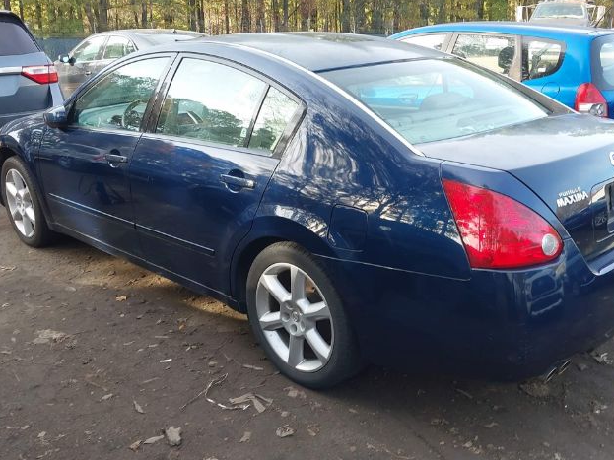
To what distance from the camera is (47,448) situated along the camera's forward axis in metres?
2.93

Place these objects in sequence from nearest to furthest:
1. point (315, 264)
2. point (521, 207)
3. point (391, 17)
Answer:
point (521, 207), point (315, 264), point (391, 17)

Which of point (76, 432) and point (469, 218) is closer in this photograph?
point (469, 218)

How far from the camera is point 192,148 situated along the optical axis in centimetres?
365

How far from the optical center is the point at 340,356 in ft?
10.1

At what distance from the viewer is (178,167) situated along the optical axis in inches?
145

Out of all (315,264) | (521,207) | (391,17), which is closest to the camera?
(521,207)

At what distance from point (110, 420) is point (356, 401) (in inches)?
45.1

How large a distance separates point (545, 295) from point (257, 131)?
1.61m

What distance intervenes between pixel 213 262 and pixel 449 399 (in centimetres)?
140

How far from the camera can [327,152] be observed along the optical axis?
3.02 metres

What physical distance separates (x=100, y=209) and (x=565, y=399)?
2990 millimetres

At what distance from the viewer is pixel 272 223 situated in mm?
3170

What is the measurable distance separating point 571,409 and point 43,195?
387 cm

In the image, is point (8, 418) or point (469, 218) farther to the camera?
point (8, 418)

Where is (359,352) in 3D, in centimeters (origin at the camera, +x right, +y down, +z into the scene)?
(24, 56, 306)

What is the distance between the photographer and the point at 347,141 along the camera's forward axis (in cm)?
297

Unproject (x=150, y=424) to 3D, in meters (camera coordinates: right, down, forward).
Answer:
(-0.71, 0.89, 3.10)

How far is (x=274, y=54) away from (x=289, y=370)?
1625 mm

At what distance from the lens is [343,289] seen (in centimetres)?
295

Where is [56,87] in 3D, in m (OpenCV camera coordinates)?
(-3.07, -1.75, 8.53)

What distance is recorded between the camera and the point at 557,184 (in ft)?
8.73

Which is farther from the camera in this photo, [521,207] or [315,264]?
[315,264]
